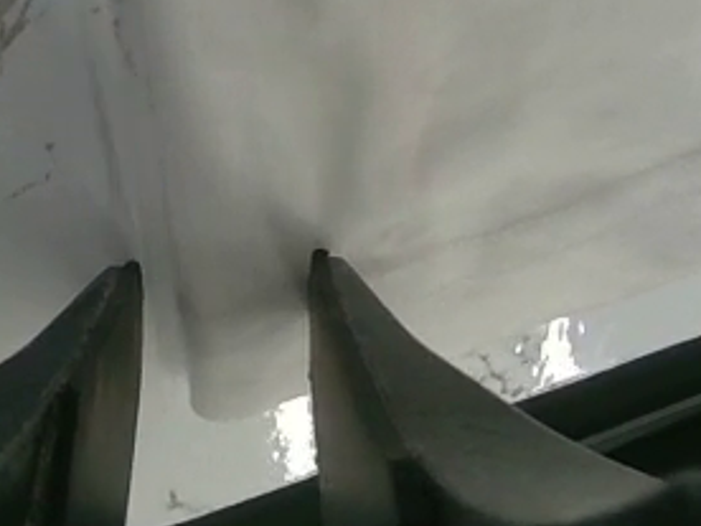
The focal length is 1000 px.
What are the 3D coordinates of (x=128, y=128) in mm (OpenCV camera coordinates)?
(-31, -19, 137)

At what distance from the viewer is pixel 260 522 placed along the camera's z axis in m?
0.19

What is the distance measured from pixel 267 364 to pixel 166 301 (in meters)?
0.02

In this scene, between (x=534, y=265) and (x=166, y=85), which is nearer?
(x=166, y=85)

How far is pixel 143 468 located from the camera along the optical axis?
170 mm

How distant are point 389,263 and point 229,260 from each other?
26 mm

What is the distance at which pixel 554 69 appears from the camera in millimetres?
153

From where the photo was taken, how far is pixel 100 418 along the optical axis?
0.10m

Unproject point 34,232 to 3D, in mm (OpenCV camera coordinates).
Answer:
(-45, -4, 139)

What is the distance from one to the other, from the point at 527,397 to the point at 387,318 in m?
0.09

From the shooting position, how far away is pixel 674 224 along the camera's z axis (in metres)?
0.18

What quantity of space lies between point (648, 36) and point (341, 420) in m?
0.09

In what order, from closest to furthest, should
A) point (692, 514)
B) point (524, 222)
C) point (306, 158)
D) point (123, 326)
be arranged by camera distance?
point (692, 514), point (123, 326), point (306, 158), point (524, 222)

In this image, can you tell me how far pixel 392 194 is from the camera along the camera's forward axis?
15.0 centimetres

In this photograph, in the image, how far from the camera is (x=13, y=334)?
146 mm

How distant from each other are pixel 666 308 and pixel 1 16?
0.14 meters

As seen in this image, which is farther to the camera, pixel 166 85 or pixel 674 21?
pixel 674 21

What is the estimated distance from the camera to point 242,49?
131 millimetres

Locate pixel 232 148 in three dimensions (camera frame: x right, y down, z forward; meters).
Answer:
(-0.016, -0.016, 0.137)

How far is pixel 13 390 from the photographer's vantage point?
0.09 metres

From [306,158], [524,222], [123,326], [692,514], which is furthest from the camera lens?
[524,222]

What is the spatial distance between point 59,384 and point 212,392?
6.4 cm

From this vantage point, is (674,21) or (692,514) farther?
(674,21)
